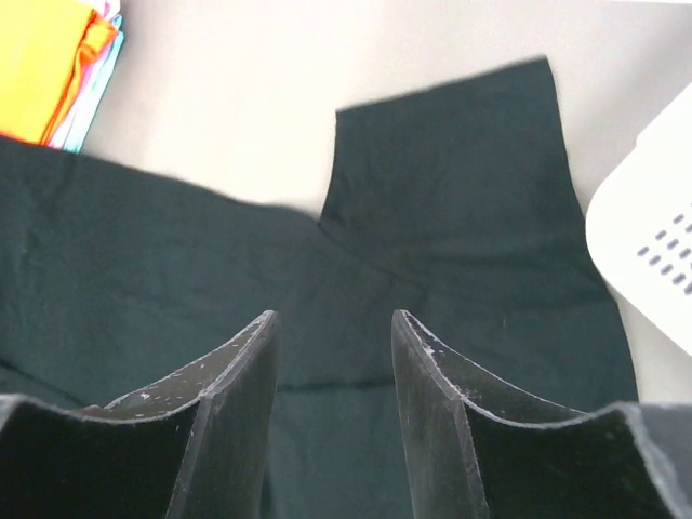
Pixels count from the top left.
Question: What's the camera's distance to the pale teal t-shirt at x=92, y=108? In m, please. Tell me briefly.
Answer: Its depth is about 0.470 meters.

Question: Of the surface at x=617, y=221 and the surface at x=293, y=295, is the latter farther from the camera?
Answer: Yes.

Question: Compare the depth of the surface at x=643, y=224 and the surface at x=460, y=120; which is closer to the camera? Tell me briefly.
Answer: The surface at x=643, y=224 is the nearer one.

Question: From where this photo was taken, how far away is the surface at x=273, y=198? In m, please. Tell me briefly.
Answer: It's roughly 0.391 meters from the lens.

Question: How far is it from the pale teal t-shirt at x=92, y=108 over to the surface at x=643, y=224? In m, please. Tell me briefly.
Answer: I get 0.531 meters.

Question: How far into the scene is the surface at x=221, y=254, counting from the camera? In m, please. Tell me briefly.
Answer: The depth is 0.401 meters.

